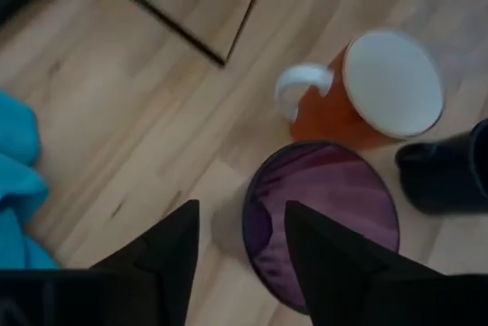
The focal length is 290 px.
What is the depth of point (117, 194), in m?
0.278
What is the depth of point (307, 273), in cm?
8.5
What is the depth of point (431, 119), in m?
0.231
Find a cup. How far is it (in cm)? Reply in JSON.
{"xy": [452, 168], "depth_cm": 28.7}
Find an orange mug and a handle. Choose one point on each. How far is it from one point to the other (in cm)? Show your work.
Orange mug: pixel (370, 104), depth ≈ 22.3 cm
Handle: pixel (312, 75), depth ≈ 23.6 cm
Offset across the image ≈ 4.8 cm
Depth offset = 23.6 - 22.3 = 1.3 cm
Total distance = √(offset across the image² + depth offset²) = √(4.8² + 1.3²) = 5.0 cm
